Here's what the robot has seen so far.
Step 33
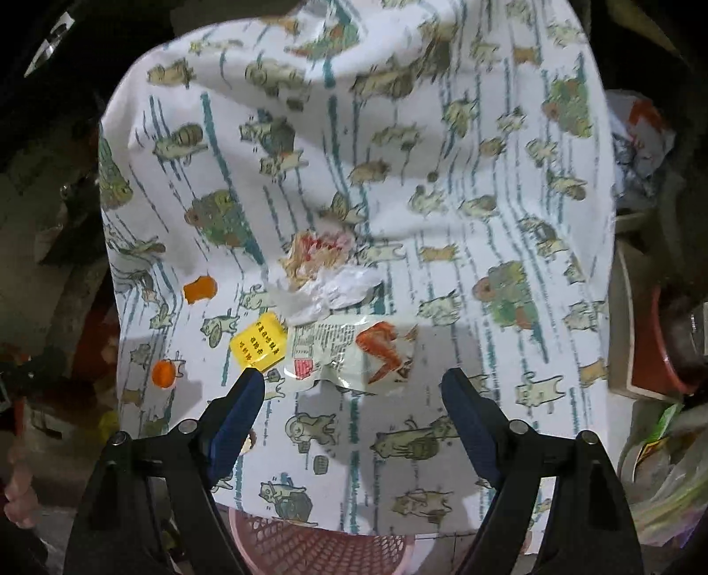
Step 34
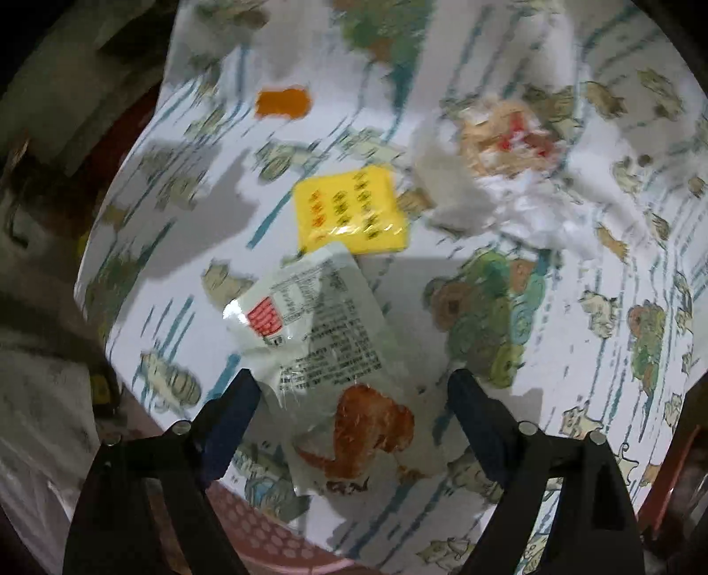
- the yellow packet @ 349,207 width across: 5.7cm.
